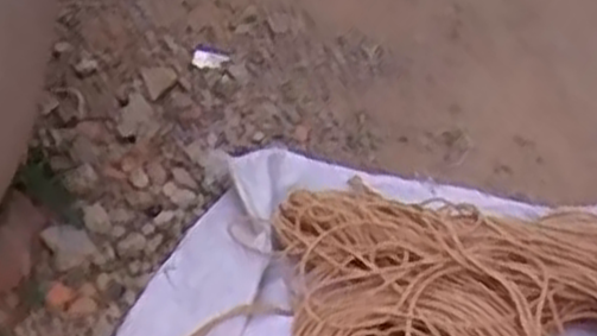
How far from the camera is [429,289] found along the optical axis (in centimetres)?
118.6

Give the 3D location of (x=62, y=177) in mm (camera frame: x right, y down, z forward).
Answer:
(-348, 14, 1419)

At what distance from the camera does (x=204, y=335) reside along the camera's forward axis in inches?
47.61

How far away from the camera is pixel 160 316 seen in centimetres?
117.2

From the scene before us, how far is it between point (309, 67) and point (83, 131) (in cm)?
44.2

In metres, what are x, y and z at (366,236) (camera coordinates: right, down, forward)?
(0.091, 0.093, 1.268)

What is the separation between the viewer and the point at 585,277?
116.3cm

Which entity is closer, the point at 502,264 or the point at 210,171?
the point at 502,264

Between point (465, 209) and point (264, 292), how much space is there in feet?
1.040

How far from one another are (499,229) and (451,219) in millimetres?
69

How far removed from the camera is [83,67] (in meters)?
1.739

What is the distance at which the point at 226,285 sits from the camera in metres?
1.222

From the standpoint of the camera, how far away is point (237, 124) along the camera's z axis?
1.596 m

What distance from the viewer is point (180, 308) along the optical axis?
3.846 ft

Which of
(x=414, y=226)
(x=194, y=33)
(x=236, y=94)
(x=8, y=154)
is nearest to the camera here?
(x=8, y=154)

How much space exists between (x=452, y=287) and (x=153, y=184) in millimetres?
514

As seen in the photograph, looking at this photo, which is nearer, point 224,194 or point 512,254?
point 512,254

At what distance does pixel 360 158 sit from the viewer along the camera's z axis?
1519mm

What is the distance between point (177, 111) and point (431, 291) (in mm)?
616

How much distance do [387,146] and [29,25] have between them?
2.280 feet

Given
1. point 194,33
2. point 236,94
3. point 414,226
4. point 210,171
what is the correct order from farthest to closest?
point 194,33 > point 236,94 > point 210,171 > point 414,226

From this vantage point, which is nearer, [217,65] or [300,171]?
[300,171]

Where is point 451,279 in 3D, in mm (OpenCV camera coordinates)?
(196, 143, 1199)
